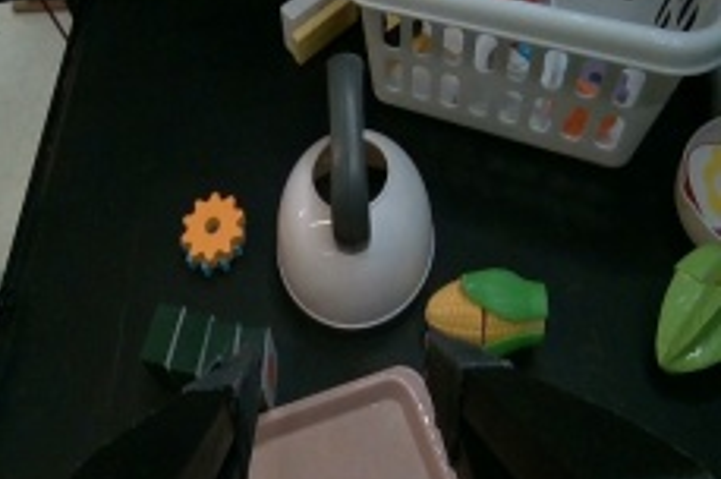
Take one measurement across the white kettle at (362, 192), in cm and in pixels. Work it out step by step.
True size ~ 10.2 cm
Endpoints: (284, 192), (423, 192)
Apparent size = 423 - 284 = 139 px
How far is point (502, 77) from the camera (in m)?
0.393
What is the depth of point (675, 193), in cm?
36.9
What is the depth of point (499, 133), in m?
0.435
